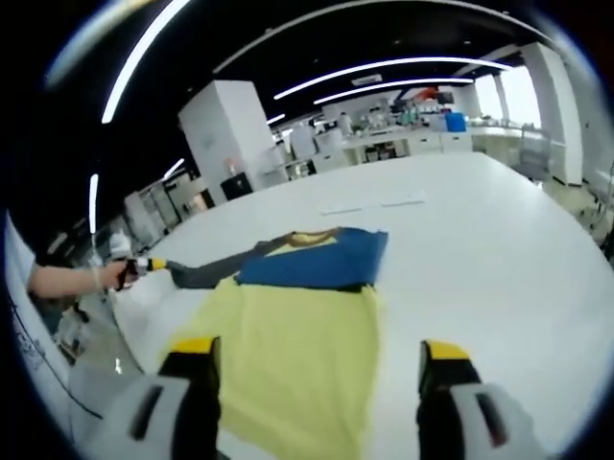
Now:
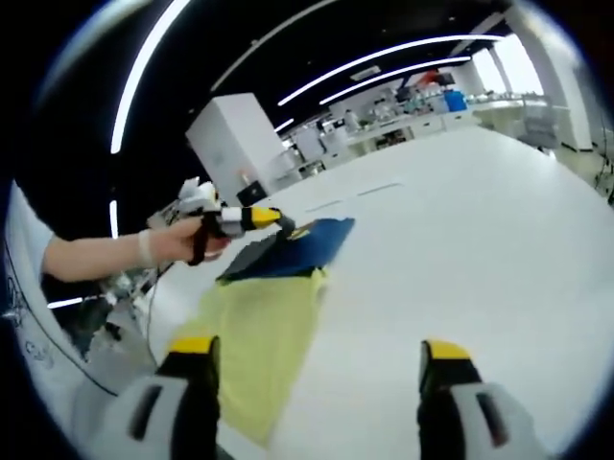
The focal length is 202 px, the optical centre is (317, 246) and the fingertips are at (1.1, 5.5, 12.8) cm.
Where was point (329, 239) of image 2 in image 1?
[369, 253]
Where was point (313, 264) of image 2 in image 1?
[361, 280]
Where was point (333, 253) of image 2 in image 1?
[376, 268]
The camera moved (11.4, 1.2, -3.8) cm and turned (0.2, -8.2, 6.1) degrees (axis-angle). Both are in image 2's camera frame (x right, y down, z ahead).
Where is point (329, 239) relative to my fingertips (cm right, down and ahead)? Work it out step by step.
Same point in image 1: (369, 253)
Lens distortion: small
Without the rotation = (369, 253) rotated by (-0.2, 8.2, -6.1) degrees = (402, 247)
Shift in x = 402 − 329 = 73 px
Pixels from centre = 402 − 317 = 85 px
Depth = (focal length × move right − pixels from centre × move ahead) ÷ shift = (202 × 11.4 − 85 × (-3.8)) ÷ 73 = (2302.8 − (-323)) ÷ 73 = 2625.8 ÷ 73 = 36.0 cm
Right of the camera = (x − centre x) × depth ÷ focal length = (329 − 317) × 36.0 ÷ 202 = 2.1 cm
Down from the camera = (y − centre y) × depth ÷ focal length = (239 − 246) × 36.0 ÷ 202 = -1.2 cm
From the fingertips = (right, down, depth) − fingertips = (2.1, -1.2, 36.0) − (1.1, 5.5, 12.8) = (1.0, -6.7, 23.2) cm
Between the fingers? no
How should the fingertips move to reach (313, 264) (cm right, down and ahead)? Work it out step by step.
Same point in image 1: (361, 280)
Lens distortion: small
Without the rotation = (361, 280) rotated by (-0.2, 8.2, -6.1) degrees = (396, 276)
Shift in x = 396 − 313 = 83 px
Pixels from centre = 396 − 317 = 79 px
Depth = (focal length × move right − pixels from centre × move ahead) ÷ shift = (202 × 11.4 − 79 × (-3.8)) ÷ 83 = (2302.8 − (-300.2)) ÷ 83 = 2603 ÷ 83 = 31.4 cm
Right of the camera = (x − centre x) × depth ÷ focal length = (313 − 317) × 31.4 ÷ 202 = -0.6 cm
Down from the camera = (y − centre y) × depth ÷ focal length = (264 − 246) × 31.4 ÷ 202 = 2.8 cm
From the fingertips = (right, down, depth) − fingertips = (-0.6, 2.8, 31.4) − (1.1, 5.5, 12.8) = (-1.7, -2.7, 18.6) cm
Between the fingers? no
